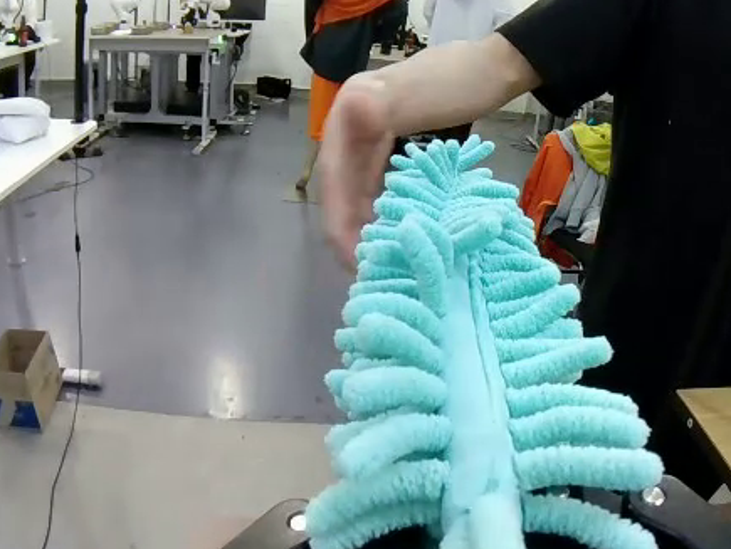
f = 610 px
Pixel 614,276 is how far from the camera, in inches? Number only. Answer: 24.9
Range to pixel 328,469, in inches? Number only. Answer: 67.6
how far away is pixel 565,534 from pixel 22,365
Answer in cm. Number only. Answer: 204.6
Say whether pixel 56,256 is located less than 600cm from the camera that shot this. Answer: Yes
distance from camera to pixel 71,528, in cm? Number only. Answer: 140.4
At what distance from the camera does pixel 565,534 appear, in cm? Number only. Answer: 8.5
